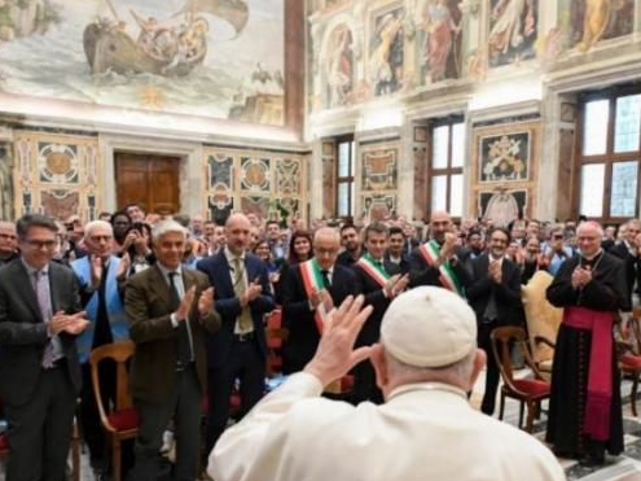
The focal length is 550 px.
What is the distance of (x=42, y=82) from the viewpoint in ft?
46.3

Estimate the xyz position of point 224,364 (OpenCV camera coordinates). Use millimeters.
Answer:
(-684, 891, 3902)

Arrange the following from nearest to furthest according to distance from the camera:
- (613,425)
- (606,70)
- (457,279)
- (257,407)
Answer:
1. (257,407)
2. (613,425)
3. (457,279)
4. (606,70)

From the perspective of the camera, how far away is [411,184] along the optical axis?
48.5 feet

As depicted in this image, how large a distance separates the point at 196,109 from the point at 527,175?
9624mm

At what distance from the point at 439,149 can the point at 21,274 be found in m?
12.7

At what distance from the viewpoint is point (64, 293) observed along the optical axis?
334 cm

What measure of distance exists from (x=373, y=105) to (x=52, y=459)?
1385cm

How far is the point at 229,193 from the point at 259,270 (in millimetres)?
12926

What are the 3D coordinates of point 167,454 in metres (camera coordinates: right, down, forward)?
(-1.24, 1.74, 4.42)

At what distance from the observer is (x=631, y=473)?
4.09 meters

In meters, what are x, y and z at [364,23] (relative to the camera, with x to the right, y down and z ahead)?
(1.28, -6.21, 15.95)

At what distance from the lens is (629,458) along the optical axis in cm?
435

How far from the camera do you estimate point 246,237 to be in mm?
4109

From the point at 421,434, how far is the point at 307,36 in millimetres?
18385

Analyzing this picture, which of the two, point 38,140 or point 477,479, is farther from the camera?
point 38,140

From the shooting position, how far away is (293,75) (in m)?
18.1

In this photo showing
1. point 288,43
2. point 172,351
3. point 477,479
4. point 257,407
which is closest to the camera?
point 477,479

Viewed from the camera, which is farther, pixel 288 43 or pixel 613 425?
pixel 288 43

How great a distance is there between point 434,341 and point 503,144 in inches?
475

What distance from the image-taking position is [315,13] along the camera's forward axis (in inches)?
696

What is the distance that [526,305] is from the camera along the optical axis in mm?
6077
